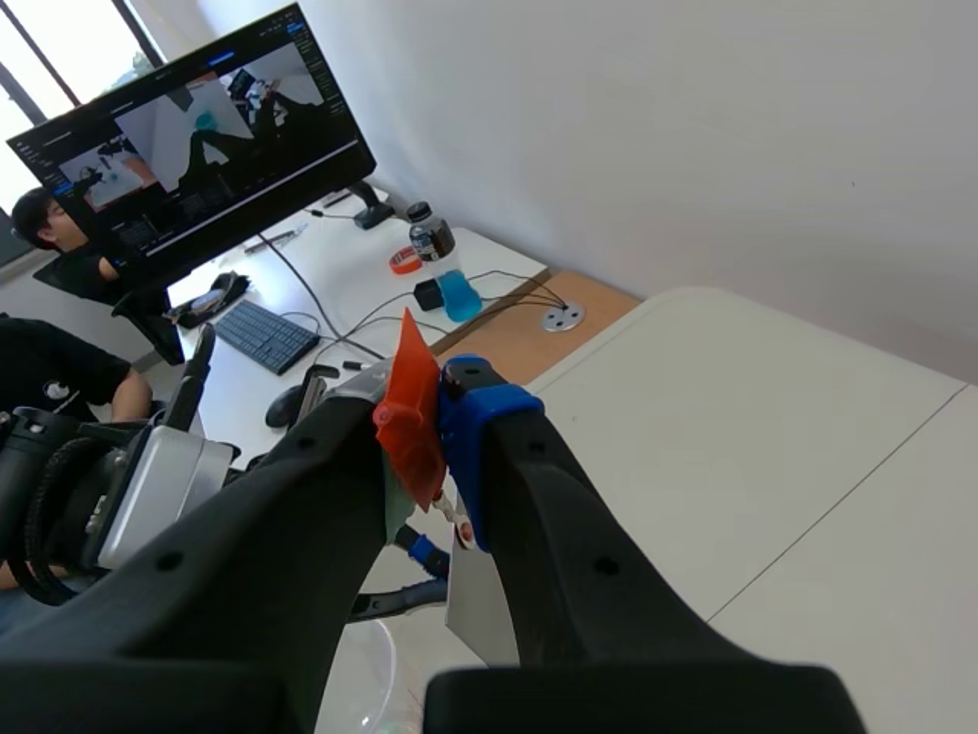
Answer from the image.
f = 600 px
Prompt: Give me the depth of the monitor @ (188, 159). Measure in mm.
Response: 1217

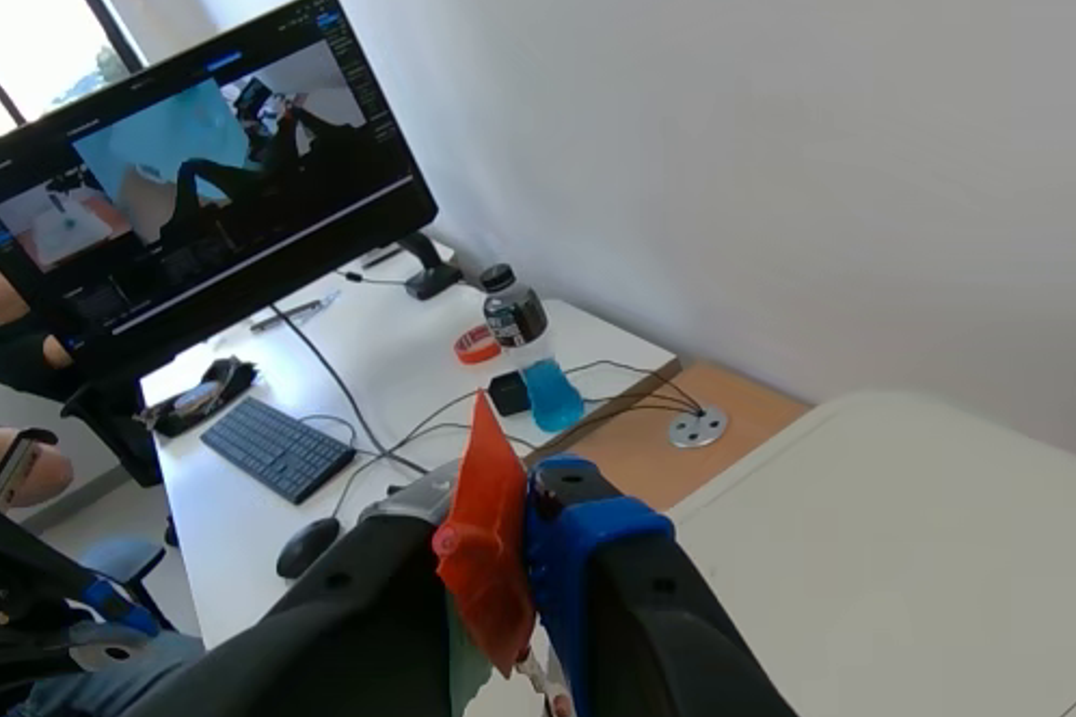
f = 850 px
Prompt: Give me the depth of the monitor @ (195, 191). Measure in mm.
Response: 1235

